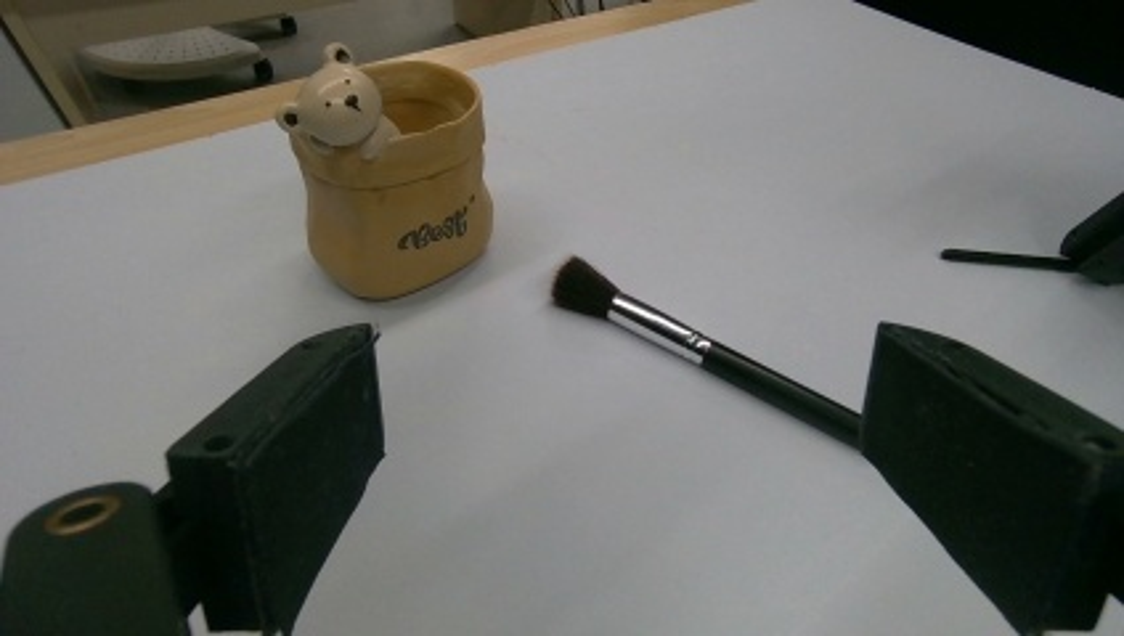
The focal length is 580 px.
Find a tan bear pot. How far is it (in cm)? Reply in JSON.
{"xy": [398, 186], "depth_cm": 22.1}
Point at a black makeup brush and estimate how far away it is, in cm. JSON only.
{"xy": [690, 343], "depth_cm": 23.9}
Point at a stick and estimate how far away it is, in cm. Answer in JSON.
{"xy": [1000, 261], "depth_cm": 29.8}
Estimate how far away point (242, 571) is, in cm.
6.3
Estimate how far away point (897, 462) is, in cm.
8.7
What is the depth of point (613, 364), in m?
0.24
